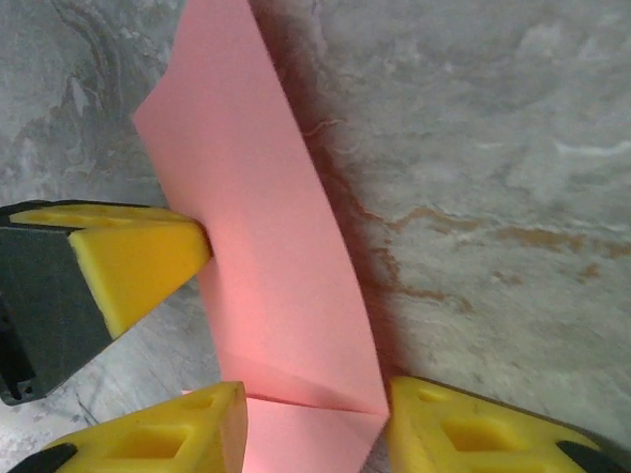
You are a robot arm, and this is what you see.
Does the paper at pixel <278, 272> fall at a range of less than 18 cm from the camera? yes
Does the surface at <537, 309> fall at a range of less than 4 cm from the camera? no
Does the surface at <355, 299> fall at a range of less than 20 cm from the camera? yes
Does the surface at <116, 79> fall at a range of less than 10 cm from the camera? no
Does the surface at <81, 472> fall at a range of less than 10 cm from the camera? yes
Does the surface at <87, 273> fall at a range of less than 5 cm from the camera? no
